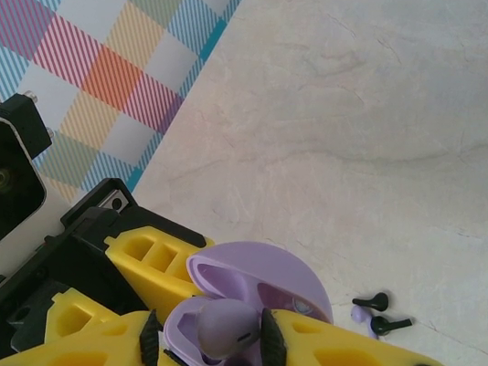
Prompt: In the camera view, does sliding the black earbud seen at (381, 325) away from the lavender earbud seen at (228, 324) mean moving it left or right?
Response: right

Prompt: For a person standing where the camera is and facing the same way, which hand, left or right, is nearer to the black earbud seen at (381, 325)?
Response: right

